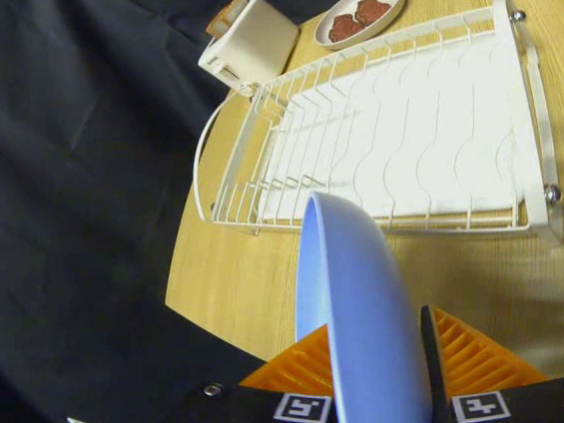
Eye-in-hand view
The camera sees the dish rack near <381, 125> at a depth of 0.358 meters.
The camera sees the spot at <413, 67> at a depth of 0.340 meters.
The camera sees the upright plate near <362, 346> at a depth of 0.082 meters.
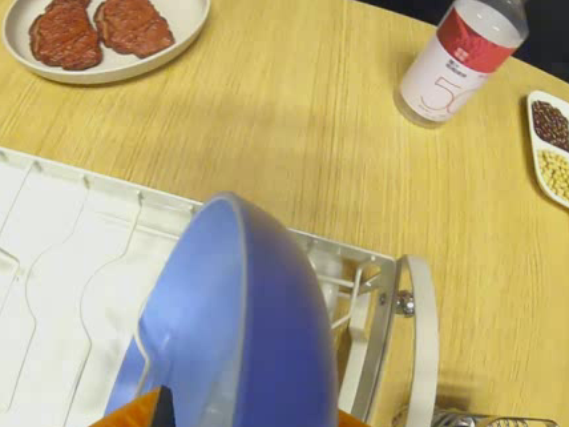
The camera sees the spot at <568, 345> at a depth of 0.312 meters.
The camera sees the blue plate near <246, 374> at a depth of 0.085 meters.
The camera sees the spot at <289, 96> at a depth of 0.351 meters.
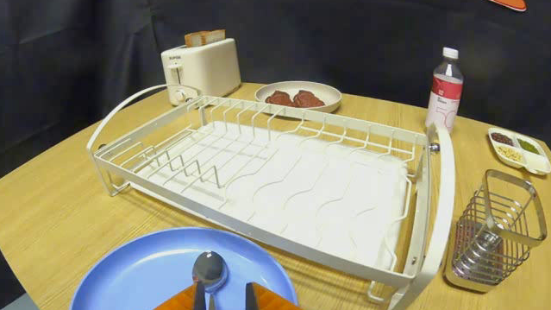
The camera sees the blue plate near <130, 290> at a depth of 0.200 meters.
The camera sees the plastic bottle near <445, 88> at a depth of 0.431 meters.
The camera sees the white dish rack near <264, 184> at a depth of 0.365 meters.
